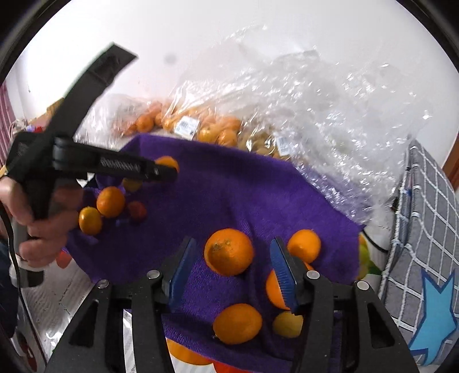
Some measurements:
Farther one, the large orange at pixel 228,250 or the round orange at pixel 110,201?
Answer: The round orange.
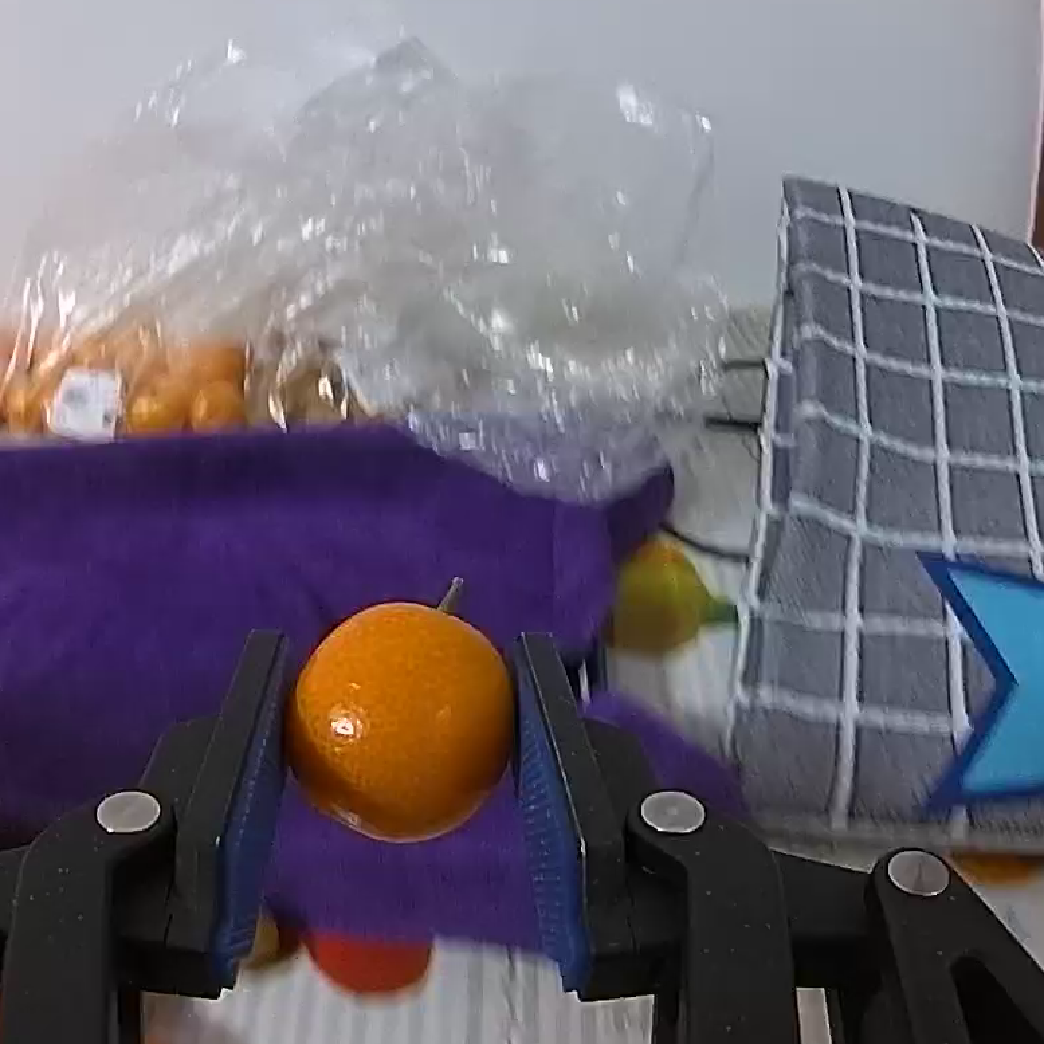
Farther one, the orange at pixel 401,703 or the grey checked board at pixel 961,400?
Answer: The grey checked board.
